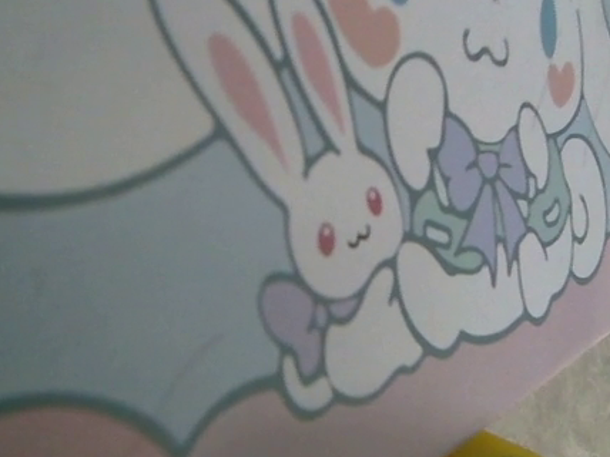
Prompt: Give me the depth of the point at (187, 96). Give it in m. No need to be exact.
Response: Approximately 0.04m.

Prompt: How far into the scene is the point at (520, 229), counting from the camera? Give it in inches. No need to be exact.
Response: That's 3in.

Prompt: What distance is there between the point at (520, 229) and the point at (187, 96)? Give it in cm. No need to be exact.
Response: It's about 5cm.

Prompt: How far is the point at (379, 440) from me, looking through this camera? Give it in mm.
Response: About 54mm from the camera.

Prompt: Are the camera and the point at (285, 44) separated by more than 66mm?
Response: No

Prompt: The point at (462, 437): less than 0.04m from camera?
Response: No

